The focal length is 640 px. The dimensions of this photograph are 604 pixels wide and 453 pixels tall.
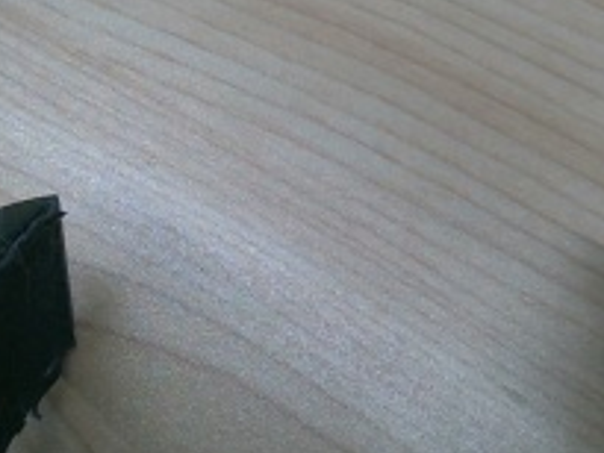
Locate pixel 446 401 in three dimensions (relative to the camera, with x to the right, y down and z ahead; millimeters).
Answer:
(21, 26, 96)

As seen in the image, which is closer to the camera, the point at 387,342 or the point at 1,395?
the point at 1,395

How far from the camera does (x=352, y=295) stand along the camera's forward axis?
0.102 metres

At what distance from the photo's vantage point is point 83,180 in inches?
4.27

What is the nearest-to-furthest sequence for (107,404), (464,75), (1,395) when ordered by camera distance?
(1,395) → (107,404) → (464,75)

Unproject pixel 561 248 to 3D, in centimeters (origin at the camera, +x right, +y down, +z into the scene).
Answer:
(4.2, 0.3, 10.4)

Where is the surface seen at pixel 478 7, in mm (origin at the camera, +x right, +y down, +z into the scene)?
(34, -43, 122)

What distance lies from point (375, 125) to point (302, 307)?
35 mm

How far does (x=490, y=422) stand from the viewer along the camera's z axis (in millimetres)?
95

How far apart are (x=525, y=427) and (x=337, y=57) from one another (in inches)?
2.75

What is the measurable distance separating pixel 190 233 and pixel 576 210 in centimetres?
6.4

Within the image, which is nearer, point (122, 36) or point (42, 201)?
point (42, 201)

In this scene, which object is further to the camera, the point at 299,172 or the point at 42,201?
the point at 299,172

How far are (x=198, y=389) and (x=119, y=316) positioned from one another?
0.056 feet

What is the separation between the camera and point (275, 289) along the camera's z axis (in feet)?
0.334

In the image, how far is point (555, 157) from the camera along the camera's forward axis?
0.110 m

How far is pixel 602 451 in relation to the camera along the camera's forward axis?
0.094 metres

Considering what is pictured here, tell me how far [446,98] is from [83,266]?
69mm

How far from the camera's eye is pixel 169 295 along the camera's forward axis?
0.333 feet

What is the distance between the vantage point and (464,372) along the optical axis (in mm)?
97

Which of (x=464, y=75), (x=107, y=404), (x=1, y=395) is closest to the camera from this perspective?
(x=1, y=395)

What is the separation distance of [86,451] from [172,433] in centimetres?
1.2

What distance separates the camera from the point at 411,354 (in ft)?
0.323
